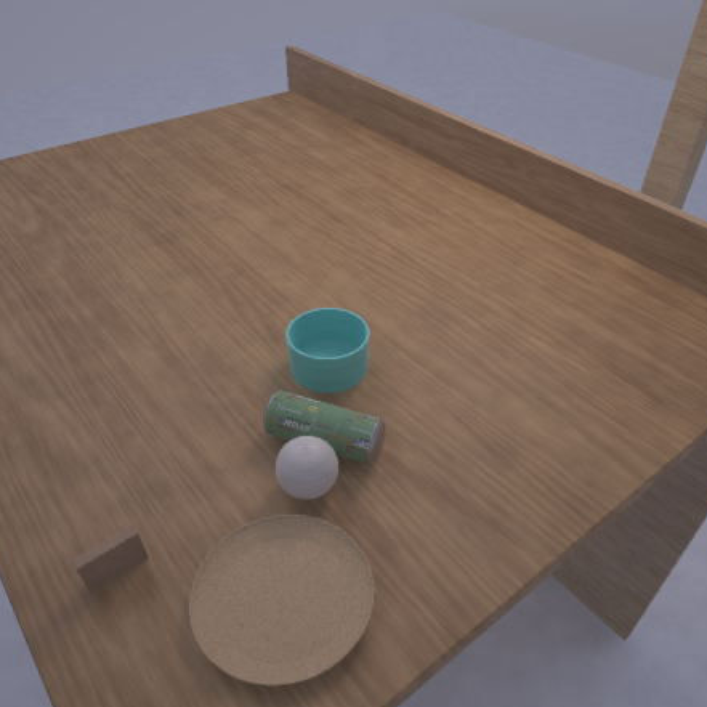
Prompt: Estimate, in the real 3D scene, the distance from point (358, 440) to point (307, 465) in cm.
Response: 7 cm.

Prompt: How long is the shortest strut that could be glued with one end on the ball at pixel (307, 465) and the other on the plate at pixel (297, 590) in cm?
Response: 2 cm.

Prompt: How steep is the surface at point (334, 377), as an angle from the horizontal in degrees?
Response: 88 degrees.

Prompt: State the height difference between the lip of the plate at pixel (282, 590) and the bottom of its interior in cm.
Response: 1 cm.

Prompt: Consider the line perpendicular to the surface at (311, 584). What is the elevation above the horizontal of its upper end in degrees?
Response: 90 degrees.

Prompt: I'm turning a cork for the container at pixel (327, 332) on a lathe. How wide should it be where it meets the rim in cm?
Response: 10 cm.

